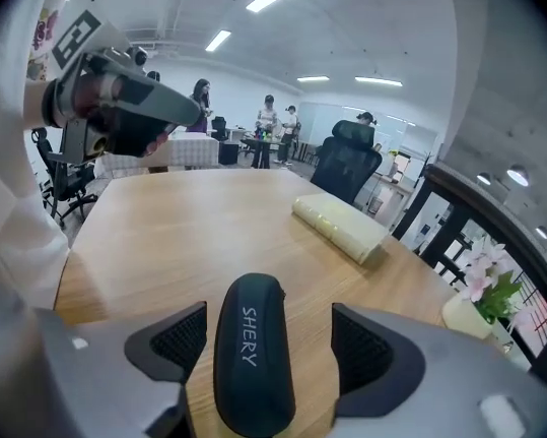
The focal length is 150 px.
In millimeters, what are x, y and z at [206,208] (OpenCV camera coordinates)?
(-161, -26, 350)

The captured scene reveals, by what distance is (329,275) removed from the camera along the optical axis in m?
0.252

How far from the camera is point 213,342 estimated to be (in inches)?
5.17

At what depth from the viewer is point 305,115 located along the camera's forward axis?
4987mm

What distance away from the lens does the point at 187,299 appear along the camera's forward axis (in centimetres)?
16.6

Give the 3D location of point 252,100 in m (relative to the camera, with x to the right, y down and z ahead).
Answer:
(-0.696, -4.054, 4.494)

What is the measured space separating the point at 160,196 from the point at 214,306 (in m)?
0.344

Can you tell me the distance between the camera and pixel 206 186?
0.456 meters

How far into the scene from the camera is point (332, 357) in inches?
5.44

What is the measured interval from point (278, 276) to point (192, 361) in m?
0.183

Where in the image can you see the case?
(248,379)

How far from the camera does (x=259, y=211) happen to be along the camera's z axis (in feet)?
1.276

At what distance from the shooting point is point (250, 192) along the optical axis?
1.563ft

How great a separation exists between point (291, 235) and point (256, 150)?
10.632 ft

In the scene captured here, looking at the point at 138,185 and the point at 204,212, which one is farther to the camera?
the point at 138,185

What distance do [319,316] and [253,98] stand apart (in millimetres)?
6082

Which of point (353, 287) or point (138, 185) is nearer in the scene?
point (353, 287)

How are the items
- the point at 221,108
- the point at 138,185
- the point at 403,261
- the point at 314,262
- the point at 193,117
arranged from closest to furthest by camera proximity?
the point at 193,117, the point at 314,262, the point at 403,261, the point at 138,185, the point at 221,108
